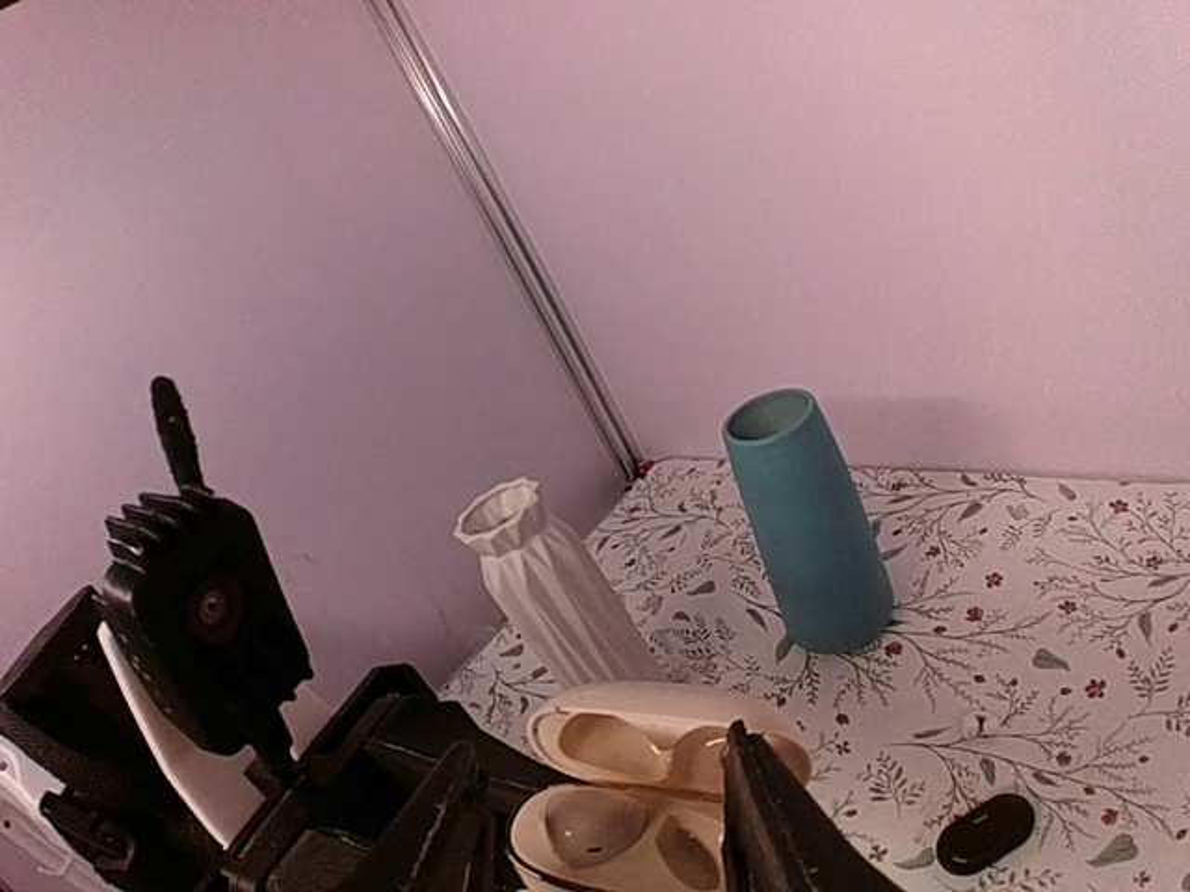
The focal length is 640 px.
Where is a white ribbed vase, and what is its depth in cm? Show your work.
Location: (543, 577)
Edges: (514, 625), (599, 569)
Size in pixels = sqrt((599 - 514)^2 + (625 - 569)^2) = 102 px
Real size ≈ 7.6 cm
Distance = focal length * real size / size in pixels = 640 * 7.6 / 102 = 47.7 cm
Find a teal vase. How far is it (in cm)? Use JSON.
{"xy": [804, 506], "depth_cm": 42.1}
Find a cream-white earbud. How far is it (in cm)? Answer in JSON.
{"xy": [592, 826], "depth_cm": 9.7}
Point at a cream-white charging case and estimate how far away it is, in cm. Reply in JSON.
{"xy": [642, 742], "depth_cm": 10.5}
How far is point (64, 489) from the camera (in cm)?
46.6
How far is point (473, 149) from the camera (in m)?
0.745
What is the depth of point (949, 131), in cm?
40.4
